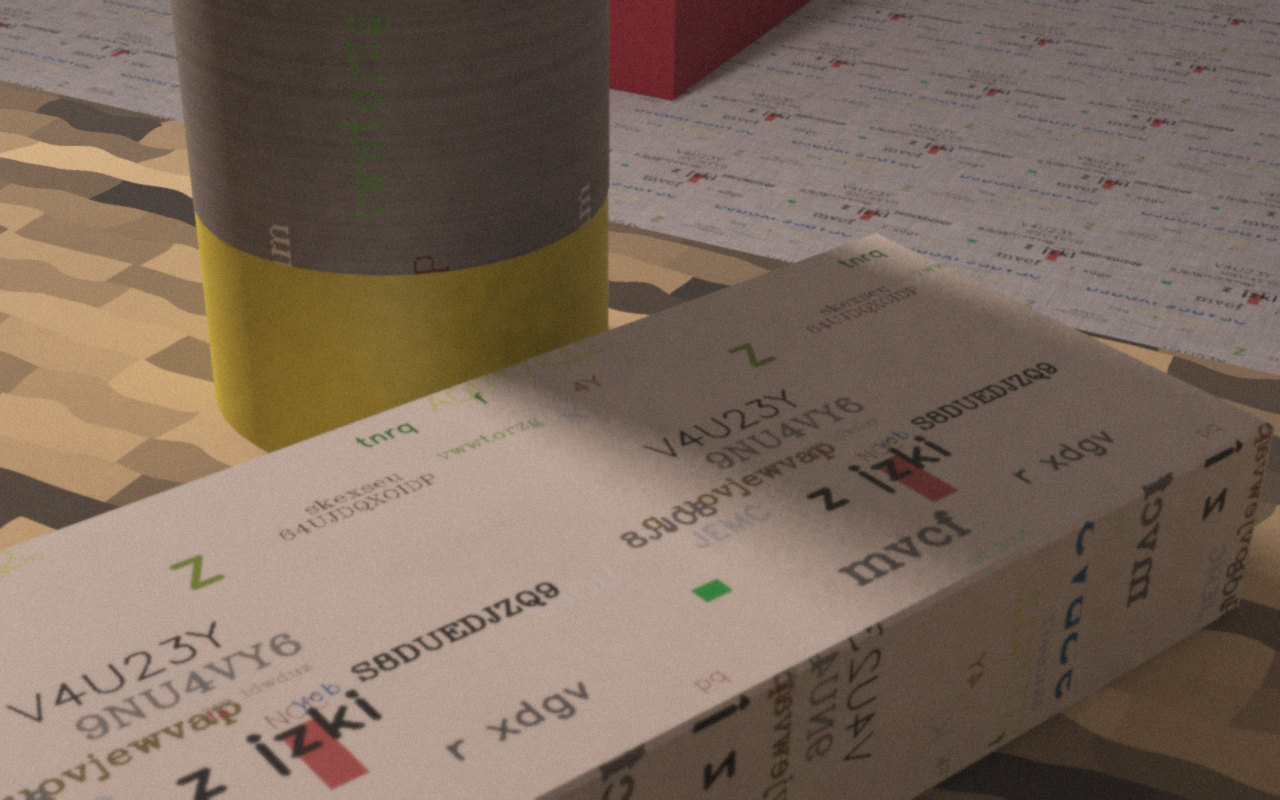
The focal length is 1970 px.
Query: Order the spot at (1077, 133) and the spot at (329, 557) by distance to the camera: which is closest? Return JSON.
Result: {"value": "spot at (329, 557)"}
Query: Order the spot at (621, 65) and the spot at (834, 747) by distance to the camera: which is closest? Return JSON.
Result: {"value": "spot at (834, 747)"}
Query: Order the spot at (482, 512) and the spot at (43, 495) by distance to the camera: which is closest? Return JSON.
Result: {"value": "spot at (482, 512)"}
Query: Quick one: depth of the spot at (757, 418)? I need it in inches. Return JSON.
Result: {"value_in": 11.8}
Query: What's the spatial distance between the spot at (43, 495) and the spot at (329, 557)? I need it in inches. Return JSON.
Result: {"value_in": 3.9}
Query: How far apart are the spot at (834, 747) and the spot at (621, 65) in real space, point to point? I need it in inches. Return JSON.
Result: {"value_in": 81.8}
